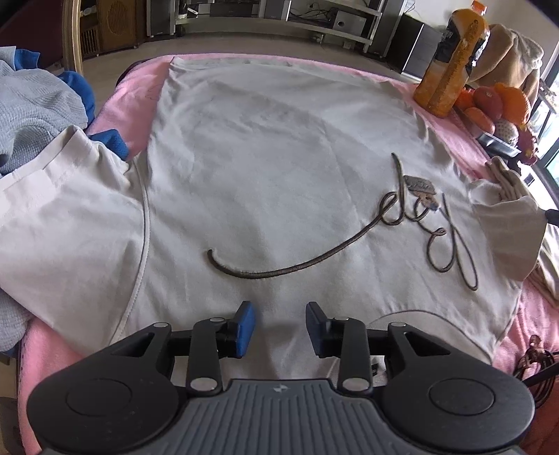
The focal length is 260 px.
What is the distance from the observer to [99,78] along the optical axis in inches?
40.90

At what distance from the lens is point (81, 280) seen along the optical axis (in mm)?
137

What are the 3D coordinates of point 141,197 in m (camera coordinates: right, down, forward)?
(-0.116, -0.038, 0.188)

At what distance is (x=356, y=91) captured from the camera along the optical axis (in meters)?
0.384

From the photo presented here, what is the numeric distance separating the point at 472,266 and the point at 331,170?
0.592ft

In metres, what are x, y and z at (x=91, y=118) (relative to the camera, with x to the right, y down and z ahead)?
(-0.254, -0.167, 0.243)

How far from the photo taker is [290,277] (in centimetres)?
17.9

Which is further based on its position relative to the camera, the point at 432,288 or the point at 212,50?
the point at 212,50

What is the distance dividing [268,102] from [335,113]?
9.2 centimetres

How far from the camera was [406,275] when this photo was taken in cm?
19.8

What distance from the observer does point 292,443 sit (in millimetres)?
41

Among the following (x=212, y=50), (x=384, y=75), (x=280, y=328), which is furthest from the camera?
(x=384, y=75)

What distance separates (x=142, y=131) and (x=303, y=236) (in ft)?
0.708

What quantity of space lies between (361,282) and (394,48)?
8.243ft

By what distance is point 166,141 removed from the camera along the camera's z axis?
225 mm

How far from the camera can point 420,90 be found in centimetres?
41.9

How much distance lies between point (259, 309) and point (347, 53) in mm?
2397

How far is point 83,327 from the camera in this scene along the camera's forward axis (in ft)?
0.423

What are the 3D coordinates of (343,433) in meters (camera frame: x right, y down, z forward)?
(0.013, 0.039, 0.042)

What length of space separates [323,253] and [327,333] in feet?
0.334

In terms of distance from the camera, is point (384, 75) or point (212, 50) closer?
point (212, 50)

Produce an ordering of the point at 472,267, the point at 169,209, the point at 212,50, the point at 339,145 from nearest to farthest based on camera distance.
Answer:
the point at 169,209
the point at 472,267
the point at 339,145
the point at 212,50

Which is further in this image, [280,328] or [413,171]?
[413,171]
